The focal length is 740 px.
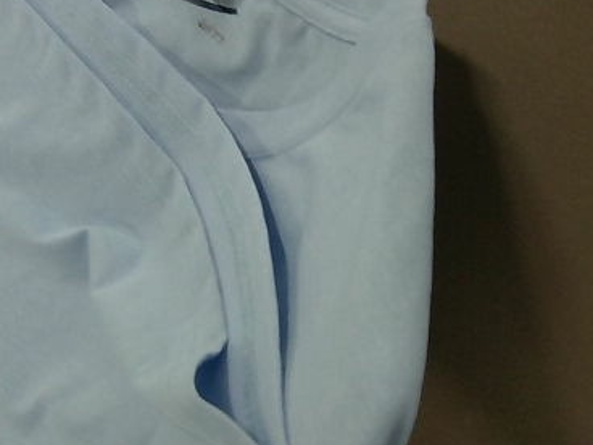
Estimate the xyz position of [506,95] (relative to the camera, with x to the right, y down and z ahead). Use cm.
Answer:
(7.4, -4.5, 26.2)

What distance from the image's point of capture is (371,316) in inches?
6.93

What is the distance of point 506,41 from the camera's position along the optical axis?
0.26 m

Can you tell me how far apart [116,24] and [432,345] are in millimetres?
183

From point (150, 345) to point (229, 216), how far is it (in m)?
0.06

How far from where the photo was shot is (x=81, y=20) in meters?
0.32

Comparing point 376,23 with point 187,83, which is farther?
point 187,83

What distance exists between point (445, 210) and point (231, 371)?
10.0 centimetres

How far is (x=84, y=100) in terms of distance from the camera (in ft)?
1.04

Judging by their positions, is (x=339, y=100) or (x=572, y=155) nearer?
(x=572, y=155)

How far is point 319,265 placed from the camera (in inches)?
10.51

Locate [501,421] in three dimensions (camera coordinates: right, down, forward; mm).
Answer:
(73, 70, 274)

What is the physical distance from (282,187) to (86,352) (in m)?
0.12

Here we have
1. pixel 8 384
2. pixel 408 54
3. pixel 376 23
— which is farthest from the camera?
pixel 8 384

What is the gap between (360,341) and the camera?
174mm

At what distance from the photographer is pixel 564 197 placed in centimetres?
25.9

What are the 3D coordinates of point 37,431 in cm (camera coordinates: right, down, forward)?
(-11.6, 9.3, 34.1)

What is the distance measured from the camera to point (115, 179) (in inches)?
12.44

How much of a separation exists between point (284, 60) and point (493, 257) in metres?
0.11

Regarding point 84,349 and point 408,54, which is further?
point 84,349

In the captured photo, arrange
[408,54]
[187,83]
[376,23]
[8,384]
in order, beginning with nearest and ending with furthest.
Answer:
[408,54]
[376,23]
[187,83]
[8,384]

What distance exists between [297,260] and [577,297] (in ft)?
0.32

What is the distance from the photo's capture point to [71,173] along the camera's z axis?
322 mm
